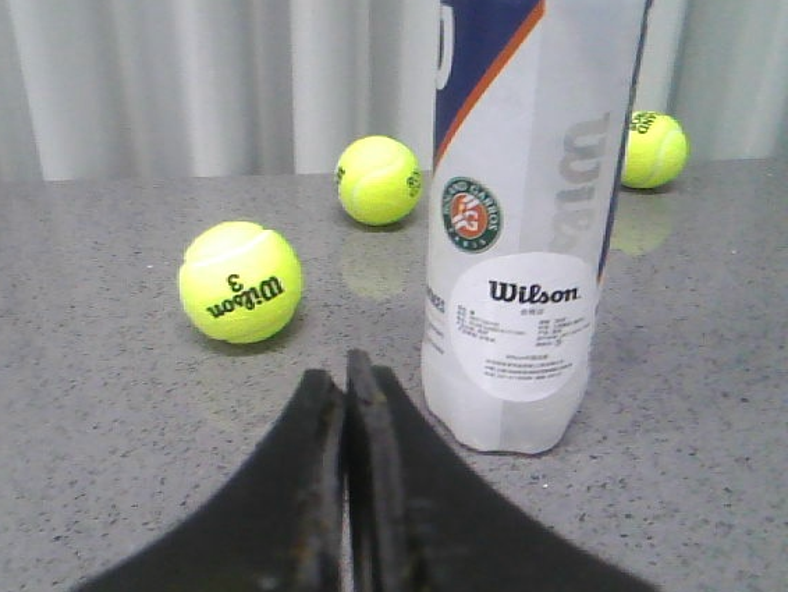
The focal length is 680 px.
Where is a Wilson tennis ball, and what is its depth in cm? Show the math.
Location: (656, 138)
Edges: (651, 187), (662, 115)
Apparent span = √((662 - 651)² + (187 - 115)²) = 73 px
Real span ≈ 6.1 cm
Depth = focal length × real span / apparent span = 680 × 6.1 / 73 = 56.8 cm
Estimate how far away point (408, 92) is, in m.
0.633
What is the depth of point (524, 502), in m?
0.283
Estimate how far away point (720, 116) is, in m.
0.692
